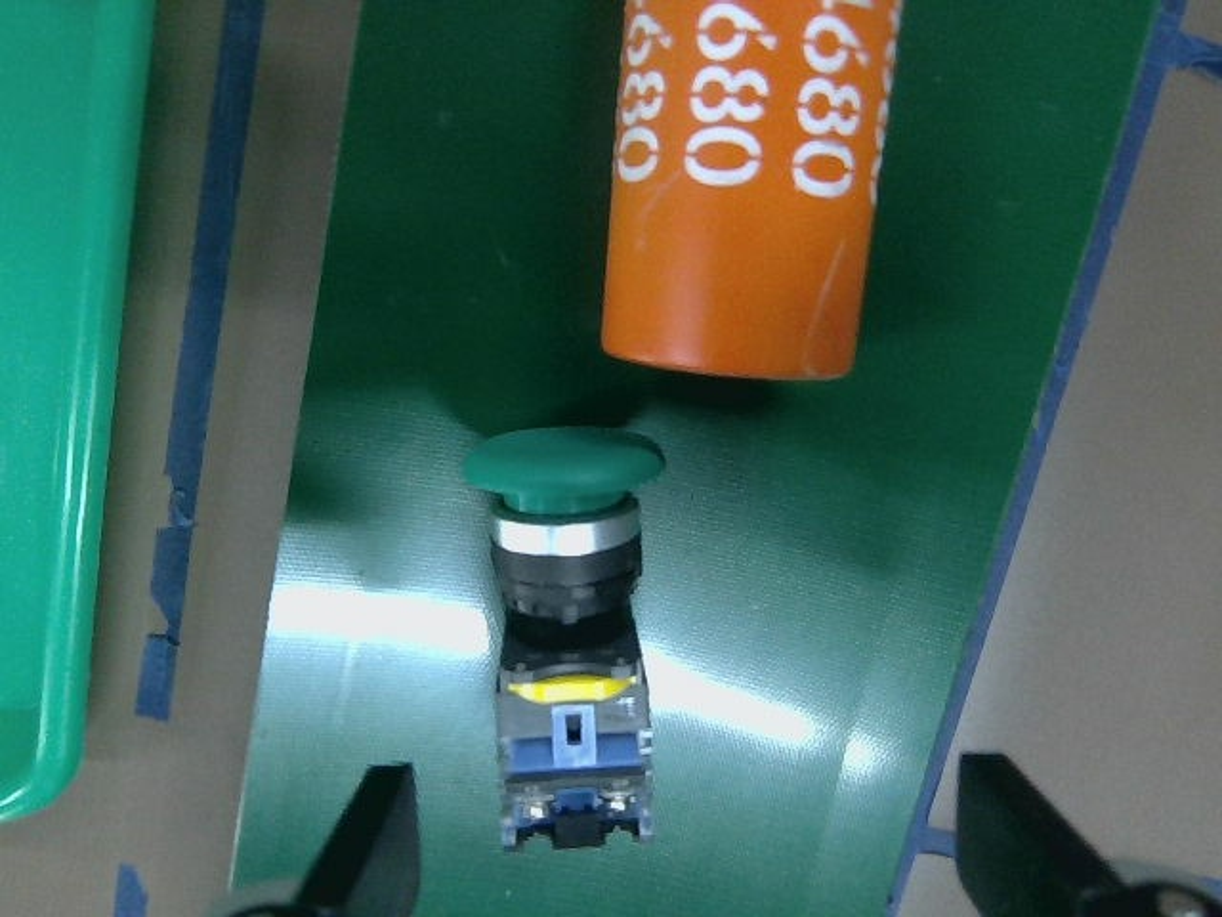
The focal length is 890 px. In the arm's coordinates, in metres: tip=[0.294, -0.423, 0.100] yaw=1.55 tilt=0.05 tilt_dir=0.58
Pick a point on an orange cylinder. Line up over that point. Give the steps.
Orange cylinder: at (753, 100)
Spot straight below the gripper: (664, 698)
Error right in the image ≈ 0.012 m
Error up in the image ≈ 0.113 m
Image right, in the arm's axes = (cos(yaw), sin(yaw)) = (cos(1.55), sin(1.55)) = (0.021, 1.000)
Image up, in the arm's axes = (-sin(yaw), cos(yaw)) = (-1.000, 0.021)
Move = error right × image right + error up × image up = 0.012 × (0.021, 1.000) + 0.113 × (-1.000, 0.021) = (-0.113, 0.014) m
Target = tip + move = (0.294, -0.423) + (-0.113, 0.014) = (0.181, -0.409) m
Distance to move = √((-0.113)² + 0.014²) = 0.114 m
Already lined up (within 0.02 m)? 0.114 ≥ 0.02, so no
